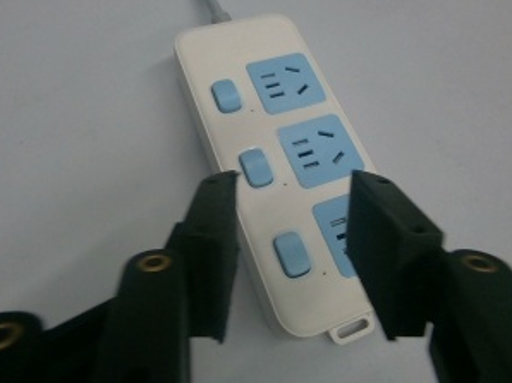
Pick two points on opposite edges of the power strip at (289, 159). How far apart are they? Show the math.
Real span ≈ 17.8 cm
Edges: (239, 21), (355, 339)
Apparent span = sqrt((355 - 239)^2 + (339 - 21)^2) = 338 px
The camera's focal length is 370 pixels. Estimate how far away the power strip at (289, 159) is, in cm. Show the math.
Distance = focal length * real span / apparent span = 370 * 17.8 / 338 = 19.5 cm
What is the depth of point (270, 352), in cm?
17.0
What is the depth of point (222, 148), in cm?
17.6
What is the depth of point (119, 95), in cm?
21.5
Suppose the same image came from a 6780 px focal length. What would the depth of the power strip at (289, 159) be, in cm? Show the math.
Distance = focal length * real span / apparent span = 6780 * 17.8 / 338 = 357.1 cm
